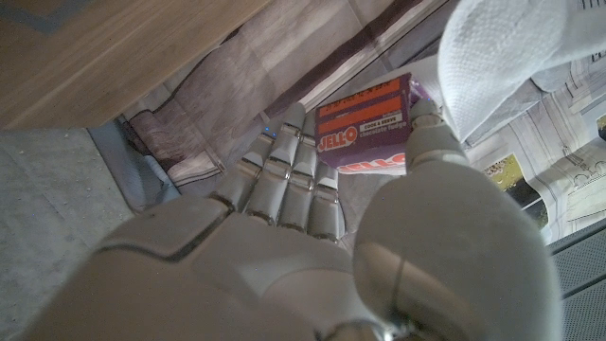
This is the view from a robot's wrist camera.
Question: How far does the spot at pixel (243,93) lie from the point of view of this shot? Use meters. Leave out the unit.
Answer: 0.518

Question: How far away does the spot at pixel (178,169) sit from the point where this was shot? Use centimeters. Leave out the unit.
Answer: 54.8

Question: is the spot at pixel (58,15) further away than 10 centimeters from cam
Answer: yep

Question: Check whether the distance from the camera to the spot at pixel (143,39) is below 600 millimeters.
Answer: yep

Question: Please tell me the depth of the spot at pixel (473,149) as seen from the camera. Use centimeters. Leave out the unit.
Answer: 54.1

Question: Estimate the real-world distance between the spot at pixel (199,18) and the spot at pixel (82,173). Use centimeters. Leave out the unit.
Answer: 38.2

